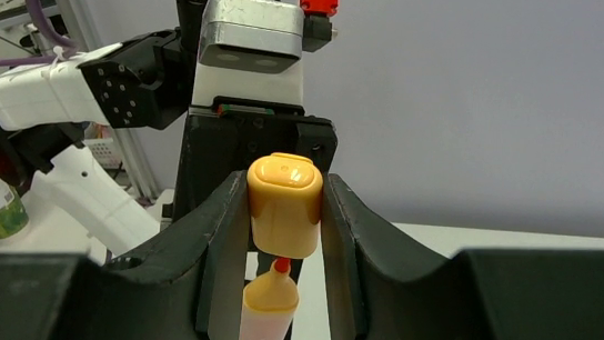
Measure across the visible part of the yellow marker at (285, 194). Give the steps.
True size ≈ 3.4 cm
Edge pixels: (285, 153), (285, 256)
Size in pixels = 256 - 153 = 103 px
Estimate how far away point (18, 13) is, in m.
0.766
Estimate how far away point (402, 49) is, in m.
0.593
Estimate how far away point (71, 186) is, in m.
0.489
